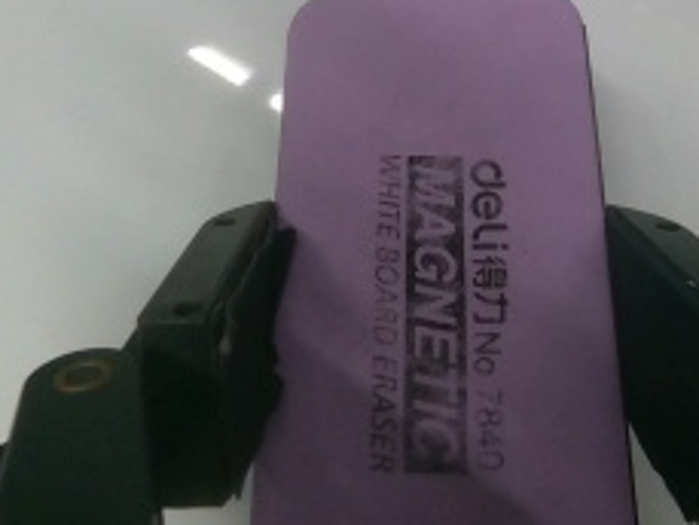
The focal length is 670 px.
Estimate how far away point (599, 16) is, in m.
0.147
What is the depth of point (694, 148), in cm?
13.6
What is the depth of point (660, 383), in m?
0.076
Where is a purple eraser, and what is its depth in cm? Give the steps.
Pixel: (447, 477)
Edges: (288, 288), (608, 288)
Size in pixels = 608 - 288 = 320 px
Actual size ≈ 4.1 cm
Distance = focal length × actual size / size in pixels = 670 × 4.1 / 320 = 8.6 cm
